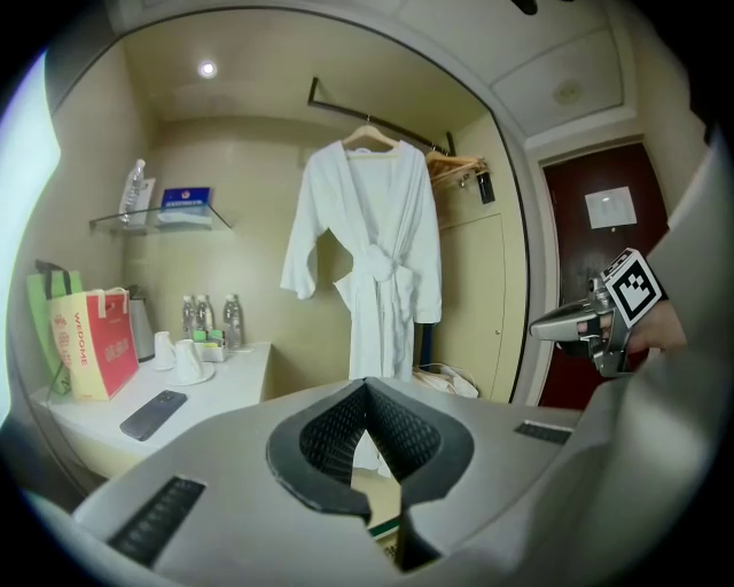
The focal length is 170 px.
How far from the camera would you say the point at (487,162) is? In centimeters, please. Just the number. 63.9
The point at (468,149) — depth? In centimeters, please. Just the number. 71.3
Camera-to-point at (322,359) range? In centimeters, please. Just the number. 79.0
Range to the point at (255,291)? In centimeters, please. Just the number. 65.8
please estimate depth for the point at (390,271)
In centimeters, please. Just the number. 51.0
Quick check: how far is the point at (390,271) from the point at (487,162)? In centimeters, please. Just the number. 80.8
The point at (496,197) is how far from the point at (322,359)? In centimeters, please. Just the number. 113.6
